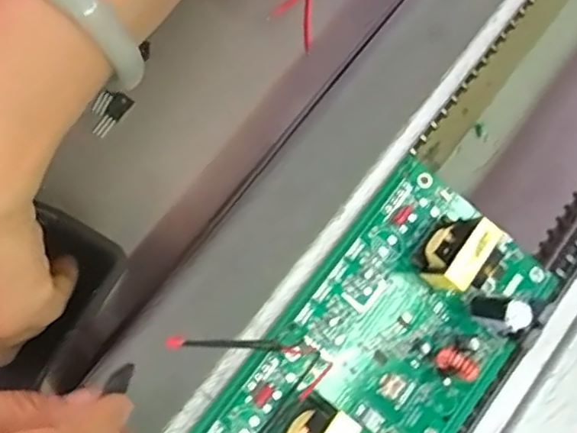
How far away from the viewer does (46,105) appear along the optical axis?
0.204m

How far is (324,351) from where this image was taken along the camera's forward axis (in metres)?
0.302

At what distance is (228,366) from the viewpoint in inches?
11.19

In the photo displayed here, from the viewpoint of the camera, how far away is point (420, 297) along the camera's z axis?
1.026 ft

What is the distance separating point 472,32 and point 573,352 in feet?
0.549

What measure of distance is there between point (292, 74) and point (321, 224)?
113mm

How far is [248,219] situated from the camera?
0.291 metres

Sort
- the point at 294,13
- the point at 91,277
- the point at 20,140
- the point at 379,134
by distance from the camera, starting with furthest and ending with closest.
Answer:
the point at 294,13 > the point at 379,134 > the point at 91,277 > the point at 20,140

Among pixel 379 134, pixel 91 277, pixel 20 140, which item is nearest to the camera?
pixel 20 140

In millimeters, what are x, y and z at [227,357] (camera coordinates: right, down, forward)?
(-29, 64, 283)

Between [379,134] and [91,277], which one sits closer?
[91,277]

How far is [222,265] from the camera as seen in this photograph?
28.9 cm

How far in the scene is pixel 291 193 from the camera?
0.294 metres

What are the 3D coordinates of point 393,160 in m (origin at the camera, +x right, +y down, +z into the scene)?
(0.052, -0.029, 0.313)

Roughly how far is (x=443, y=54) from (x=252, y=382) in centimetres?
19.2

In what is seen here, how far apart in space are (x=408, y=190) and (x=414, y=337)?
0.073m

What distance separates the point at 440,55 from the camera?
31.7 centimetres

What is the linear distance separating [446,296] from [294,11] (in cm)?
18.9

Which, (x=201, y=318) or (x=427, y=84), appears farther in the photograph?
(x=427, y=84)

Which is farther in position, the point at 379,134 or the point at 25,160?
the point at 379,134

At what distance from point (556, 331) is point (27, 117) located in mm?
267

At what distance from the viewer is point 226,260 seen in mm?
289

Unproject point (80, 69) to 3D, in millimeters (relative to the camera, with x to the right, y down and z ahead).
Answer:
(-75, -53, 207)
